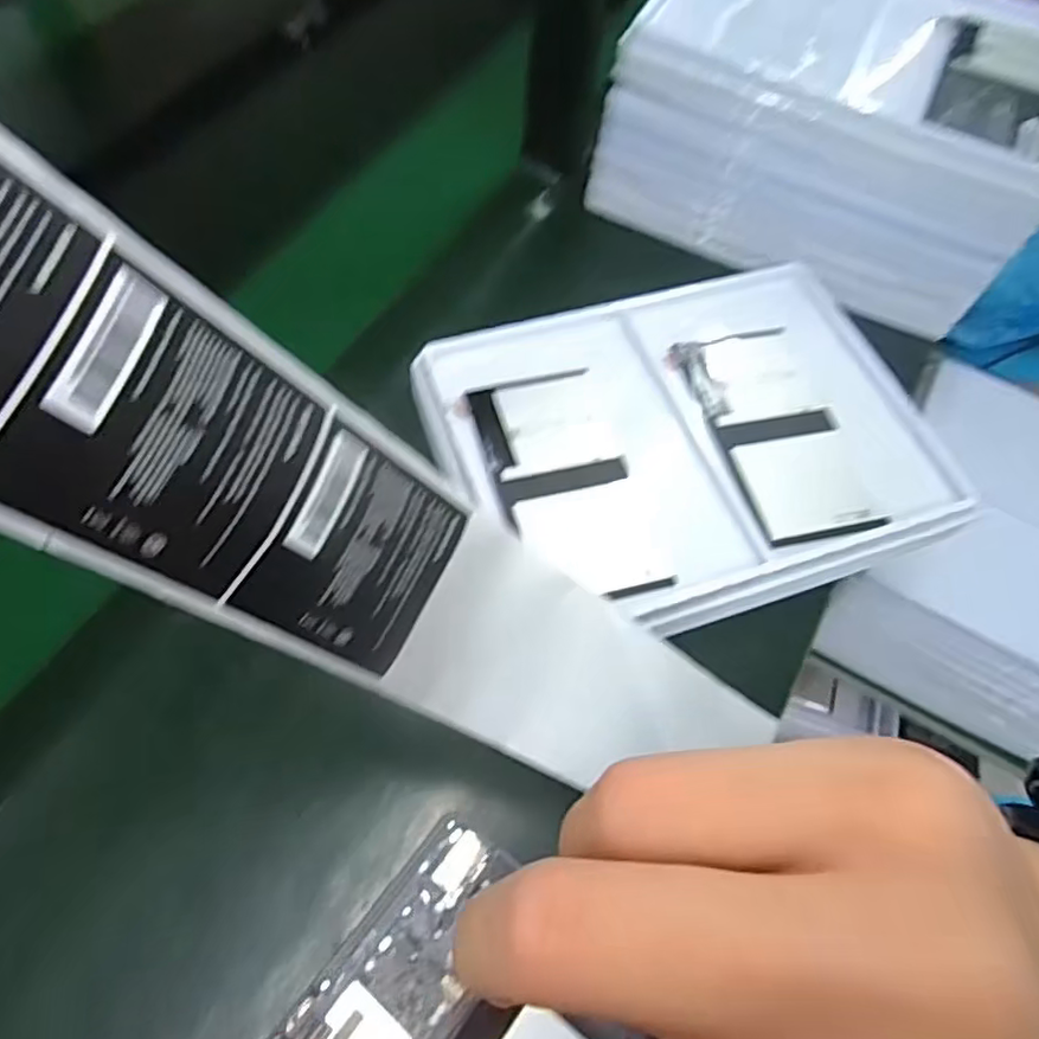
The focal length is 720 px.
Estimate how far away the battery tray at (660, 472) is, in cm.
49.4
